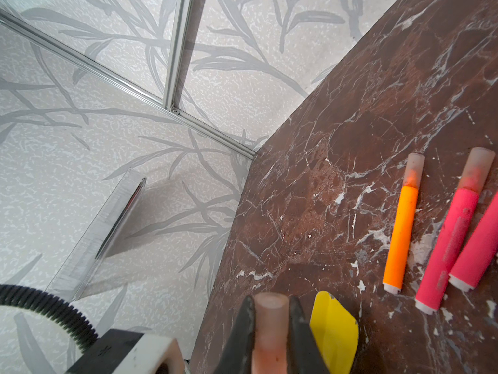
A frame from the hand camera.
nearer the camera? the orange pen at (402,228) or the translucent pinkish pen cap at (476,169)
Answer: the translucent pinkish pen cap
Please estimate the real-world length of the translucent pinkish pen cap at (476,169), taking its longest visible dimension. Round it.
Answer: about 0.03 metres
